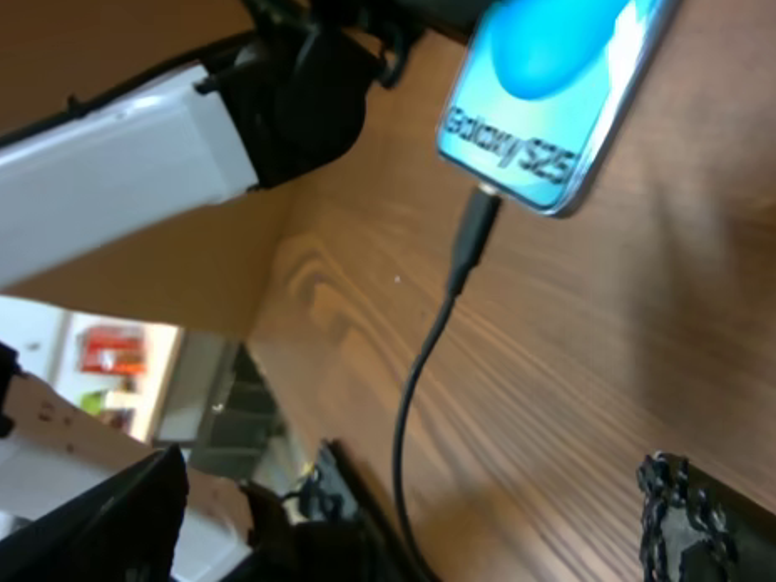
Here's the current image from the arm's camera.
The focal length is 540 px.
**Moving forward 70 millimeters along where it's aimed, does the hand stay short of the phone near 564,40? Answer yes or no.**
yes

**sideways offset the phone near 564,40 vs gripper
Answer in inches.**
1.6 inches to the right

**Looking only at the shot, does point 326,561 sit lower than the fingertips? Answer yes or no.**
yes

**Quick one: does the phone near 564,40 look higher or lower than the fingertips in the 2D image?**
higher

